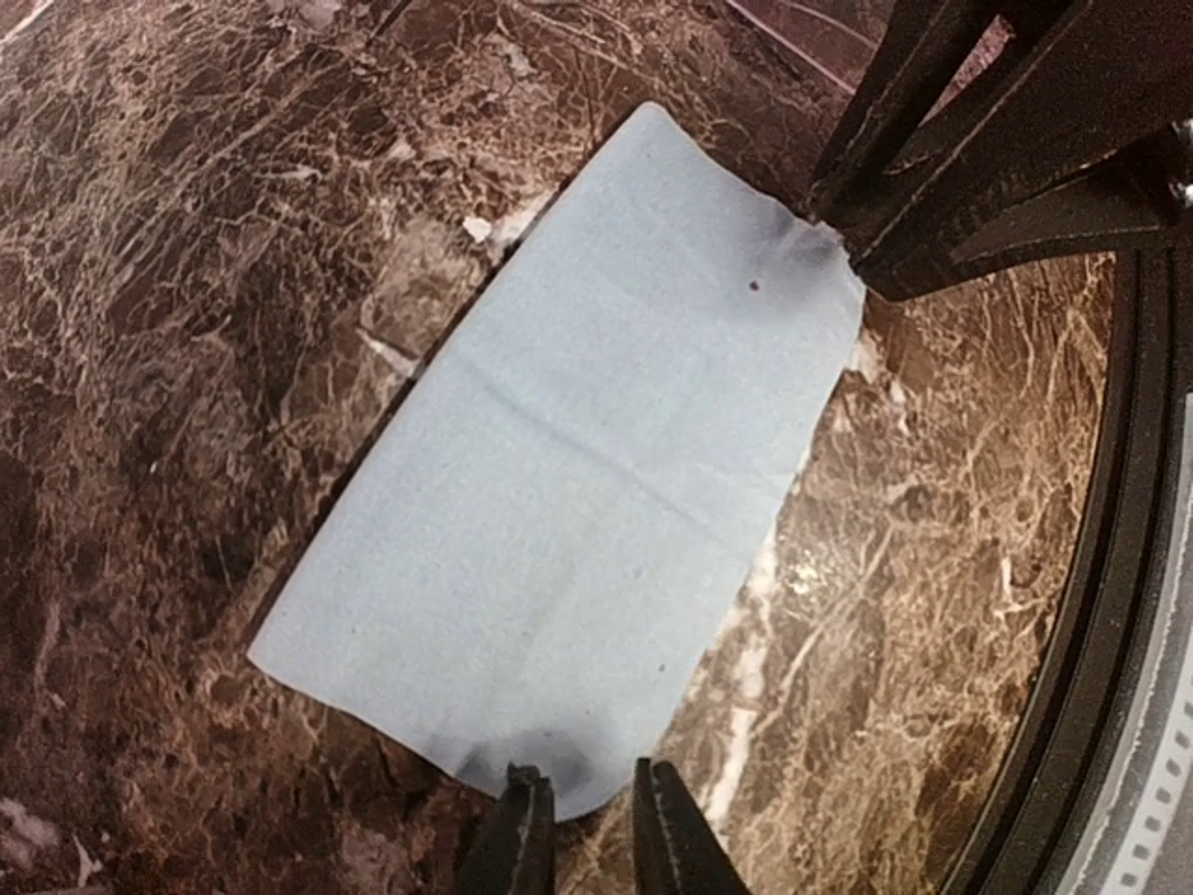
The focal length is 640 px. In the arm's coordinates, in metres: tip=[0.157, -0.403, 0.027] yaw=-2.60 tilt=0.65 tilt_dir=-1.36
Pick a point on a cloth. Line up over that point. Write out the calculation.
Cloth: at (578, 467)
Going straight down, the gripper lands at: (575, 763)
Error right in the image ≈ 0.001 m
Error up in the image ≈ 0.053 m
Image right, in the arm's axes = (cos(yaw), sin(yaw)) = (cos(-2.60), sin(-2.60)) = (-0.857, -0.516)
Image up, in the arm's axes = (-sin(yaw), cos(yaw)) = (0.516, -0.857)
Move = error right * image right + error up * image up = 0.001 * (-0.857, -0.516) + 0.053 * (0.516, -0.857) = (0.026, -0.046) m
New position = tip + move = (0.157, -0.403) + (0.026, -0.046) = (0.183, -0.449) m
Length of the move = sqrt(0.026^2 + (-0.046)^2) = 0.053 m
Lined up before moving (within 0.02 m)? 0.053 >= 0.02, so no
